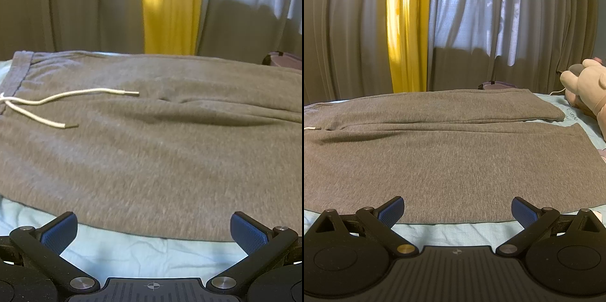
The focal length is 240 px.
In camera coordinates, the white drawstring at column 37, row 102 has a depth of 35.0 cm.
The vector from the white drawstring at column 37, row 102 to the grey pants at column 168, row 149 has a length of 22.6 cm.
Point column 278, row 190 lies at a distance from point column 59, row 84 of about 38.7 cm.
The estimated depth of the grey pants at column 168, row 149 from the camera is 30.2 cm.
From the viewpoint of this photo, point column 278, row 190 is 26.6 cm away.
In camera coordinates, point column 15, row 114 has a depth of 33.7 cm.
